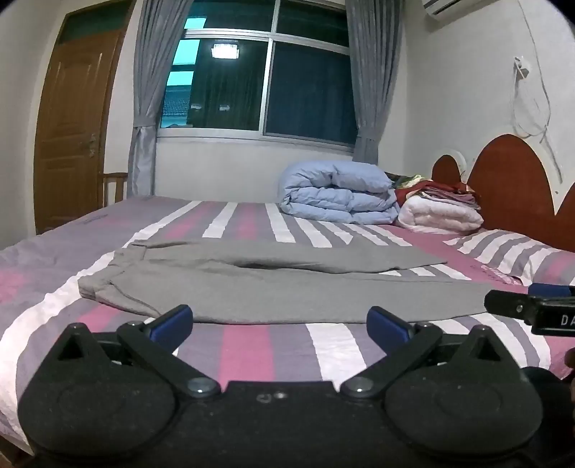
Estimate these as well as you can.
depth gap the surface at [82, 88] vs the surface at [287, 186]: 29cm
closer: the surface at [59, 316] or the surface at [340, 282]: The surface at [59, 316]
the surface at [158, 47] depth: 139cm
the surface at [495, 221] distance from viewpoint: 105cm
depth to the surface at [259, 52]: 169cm
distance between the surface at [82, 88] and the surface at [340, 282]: 228cm
